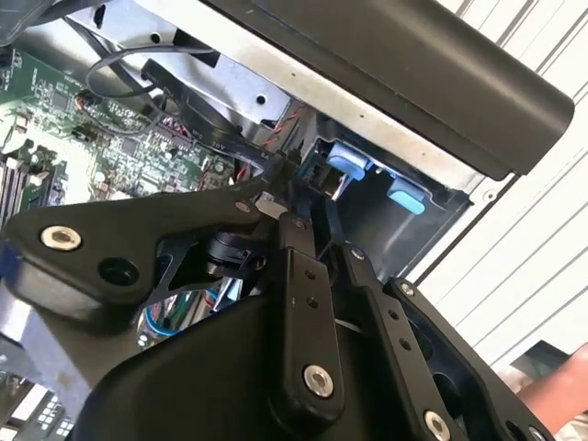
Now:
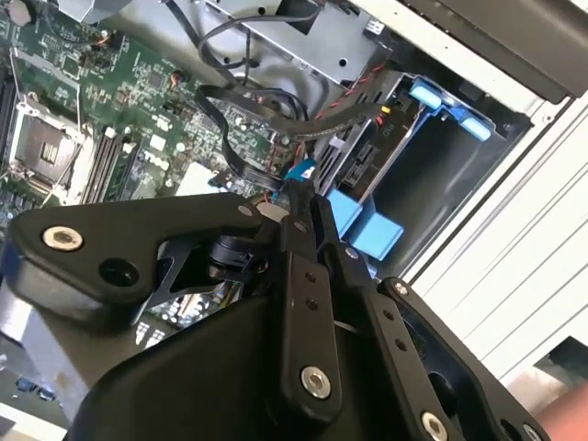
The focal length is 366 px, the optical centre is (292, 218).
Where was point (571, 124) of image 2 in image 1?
hidden
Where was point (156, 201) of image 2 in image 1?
on the gripper
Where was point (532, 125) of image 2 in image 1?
[471, 203]
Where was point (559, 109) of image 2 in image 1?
[501, 187]
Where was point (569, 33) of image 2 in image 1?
[511, 101]
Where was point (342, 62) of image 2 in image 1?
[260, 98]
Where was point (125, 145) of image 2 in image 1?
[32, 177]
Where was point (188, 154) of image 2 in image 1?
[111, 183]
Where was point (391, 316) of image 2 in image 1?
on the gripper
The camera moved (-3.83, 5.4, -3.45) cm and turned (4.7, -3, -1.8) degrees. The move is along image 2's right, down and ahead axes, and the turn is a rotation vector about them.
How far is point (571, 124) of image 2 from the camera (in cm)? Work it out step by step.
In image 1: hidden, so can't triangulate
Depth ≈ 32.5 cm
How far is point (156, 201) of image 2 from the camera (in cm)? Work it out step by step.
In image 1: it moves with the camera, so can't triangulate
Depth ≈ 9.5 cm
